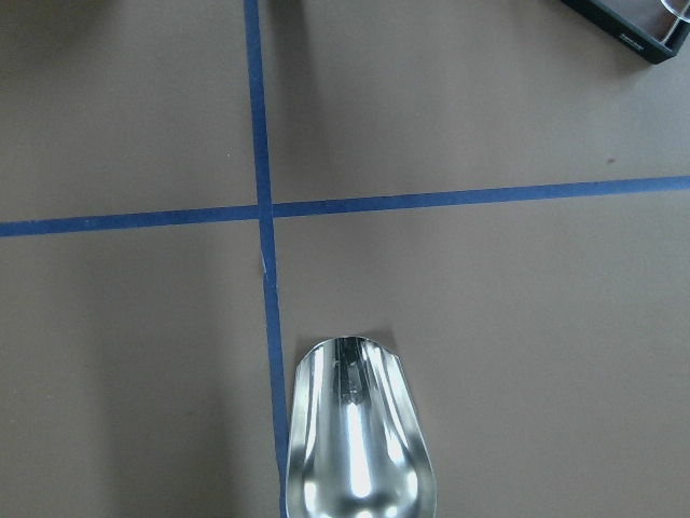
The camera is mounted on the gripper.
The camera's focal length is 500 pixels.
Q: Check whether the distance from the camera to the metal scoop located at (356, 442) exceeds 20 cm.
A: yes
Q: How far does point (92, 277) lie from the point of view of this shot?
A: ~34.7 cm
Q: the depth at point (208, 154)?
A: ~35.2 cm
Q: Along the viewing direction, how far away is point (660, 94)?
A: ~37.5 cm
